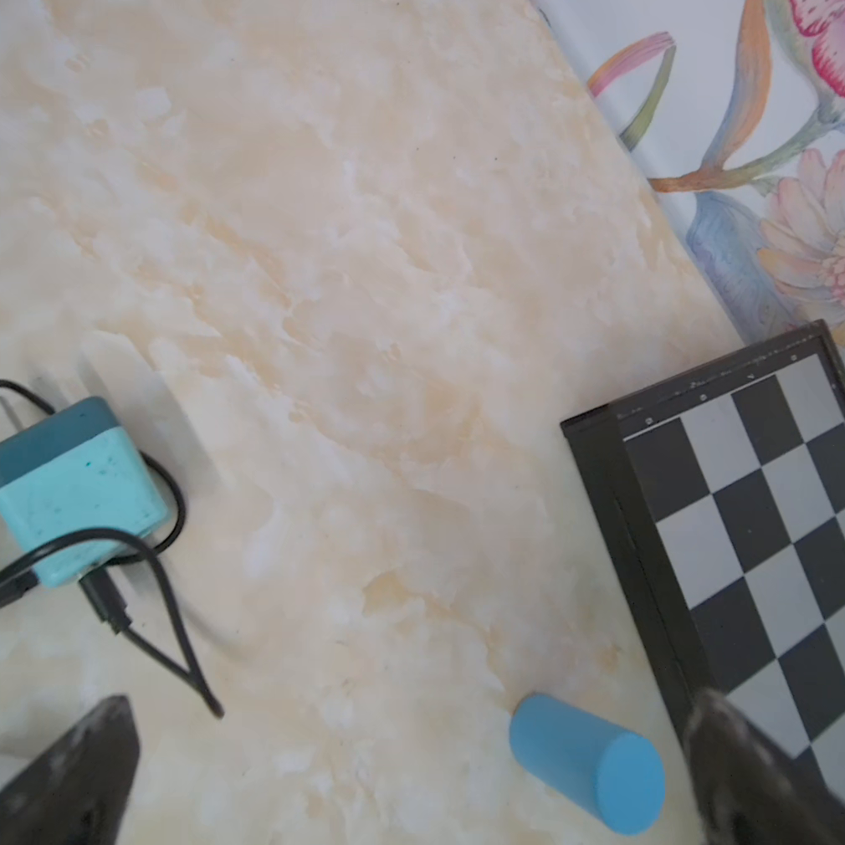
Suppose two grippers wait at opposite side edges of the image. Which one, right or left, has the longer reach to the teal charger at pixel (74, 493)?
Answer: right
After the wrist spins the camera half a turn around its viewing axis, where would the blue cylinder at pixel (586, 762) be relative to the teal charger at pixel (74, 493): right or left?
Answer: left
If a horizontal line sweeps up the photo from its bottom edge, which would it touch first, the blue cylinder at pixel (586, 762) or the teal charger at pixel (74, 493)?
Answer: the blue cylinder
